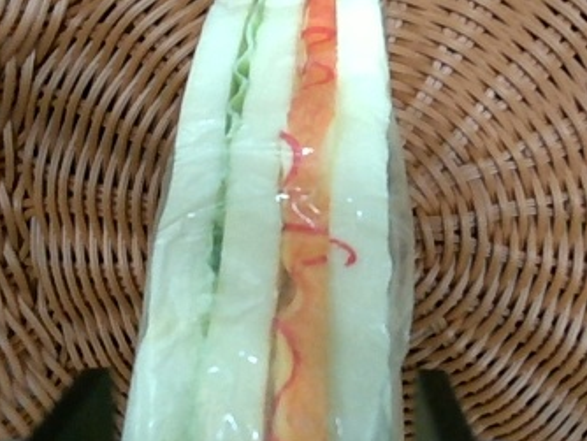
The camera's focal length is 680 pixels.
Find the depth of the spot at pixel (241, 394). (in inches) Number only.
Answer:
4.9
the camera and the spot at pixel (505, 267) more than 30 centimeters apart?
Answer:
No
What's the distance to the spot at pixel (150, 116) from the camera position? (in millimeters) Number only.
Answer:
217
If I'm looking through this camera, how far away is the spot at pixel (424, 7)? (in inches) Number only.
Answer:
7.9
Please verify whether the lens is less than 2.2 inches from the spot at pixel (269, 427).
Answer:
No
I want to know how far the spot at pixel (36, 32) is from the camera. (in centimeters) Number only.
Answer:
20.6
